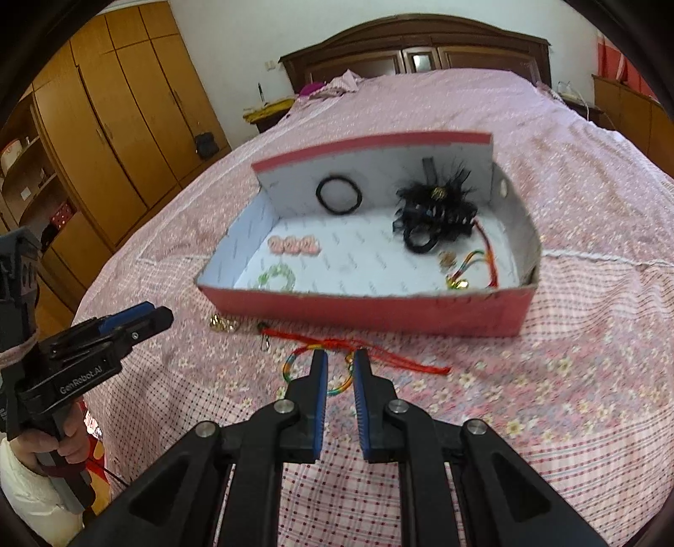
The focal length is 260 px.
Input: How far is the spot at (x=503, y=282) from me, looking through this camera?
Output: I'd estimate 17.1 cm.
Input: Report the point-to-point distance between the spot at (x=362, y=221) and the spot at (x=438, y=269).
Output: About 11.0 cm apart.
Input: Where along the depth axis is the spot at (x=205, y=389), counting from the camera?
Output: The camera is 18.7 cm from the spot at (x=205, y=389).
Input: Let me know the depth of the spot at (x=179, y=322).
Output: 25.0 cm.
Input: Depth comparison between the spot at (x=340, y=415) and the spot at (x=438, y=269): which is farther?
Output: Farther: the spot at (x=438, y=269)
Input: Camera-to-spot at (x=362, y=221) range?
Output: I'd estimate 27.4 cm.
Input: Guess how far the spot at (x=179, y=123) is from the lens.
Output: I'd say 153.5 cm.
